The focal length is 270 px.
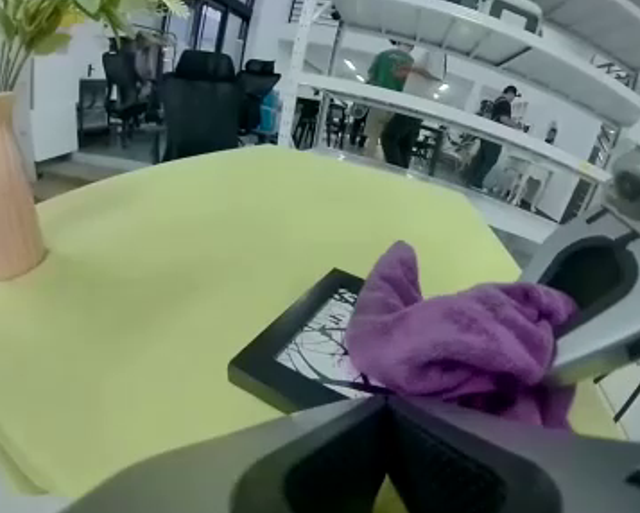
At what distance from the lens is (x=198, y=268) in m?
0.216

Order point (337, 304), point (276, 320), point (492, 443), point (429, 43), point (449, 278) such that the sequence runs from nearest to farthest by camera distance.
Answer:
point (492, 443)
point (276, 320)
point (337, 304)
point (449, 278)
point (429, 43)

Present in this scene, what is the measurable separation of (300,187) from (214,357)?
366 millimetres

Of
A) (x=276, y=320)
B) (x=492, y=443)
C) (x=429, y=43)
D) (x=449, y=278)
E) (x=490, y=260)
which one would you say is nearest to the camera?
(x=492, y=443)

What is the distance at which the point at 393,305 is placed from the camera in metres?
0.151

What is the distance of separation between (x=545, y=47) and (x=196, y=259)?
1.426 m

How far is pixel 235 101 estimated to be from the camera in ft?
5.288

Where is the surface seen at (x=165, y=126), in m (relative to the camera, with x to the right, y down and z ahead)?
(-0.915, -0.744, 1.450)

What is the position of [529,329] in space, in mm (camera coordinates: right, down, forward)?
(98, 35, 102)

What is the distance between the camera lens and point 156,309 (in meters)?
0.171

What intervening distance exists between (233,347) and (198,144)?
1.731m

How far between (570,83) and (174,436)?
1848 mm

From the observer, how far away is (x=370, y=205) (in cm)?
44.2

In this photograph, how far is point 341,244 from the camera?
0.291 m

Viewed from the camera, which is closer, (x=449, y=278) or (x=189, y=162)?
(x=449, y=278)

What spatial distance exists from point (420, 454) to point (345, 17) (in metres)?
1.784

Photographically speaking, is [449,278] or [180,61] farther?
[180,61]

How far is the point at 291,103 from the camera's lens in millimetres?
1148

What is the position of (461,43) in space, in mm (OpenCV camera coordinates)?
(694, -1154, 1100)

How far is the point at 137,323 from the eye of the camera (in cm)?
15.7

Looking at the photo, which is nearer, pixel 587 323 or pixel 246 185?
pixel 587 323

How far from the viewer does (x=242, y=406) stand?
123 millimetres
